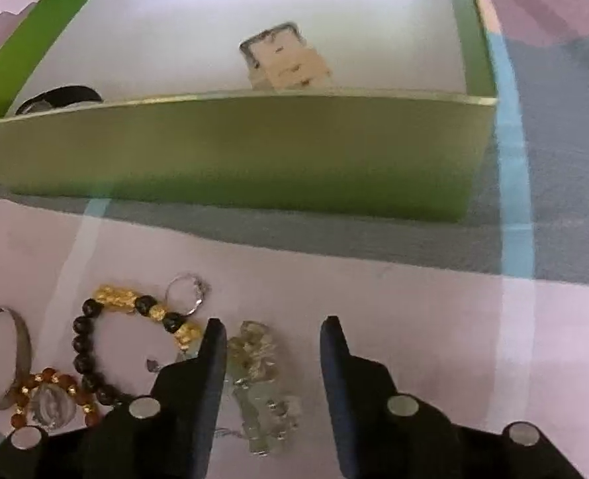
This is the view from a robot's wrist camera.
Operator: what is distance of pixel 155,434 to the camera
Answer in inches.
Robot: Maybe 2.8 inches.
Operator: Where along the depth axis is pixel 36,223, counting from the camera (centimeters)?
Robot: 21.2 centimeters or so.
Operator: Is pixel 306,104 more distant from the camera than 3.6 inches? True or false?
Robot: True
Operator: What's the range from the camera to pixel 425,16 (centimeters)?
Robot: 22.4 centimeters, roughly.
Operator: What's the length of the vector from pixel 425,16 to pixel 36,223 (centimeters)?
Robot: 27.7 centimeters
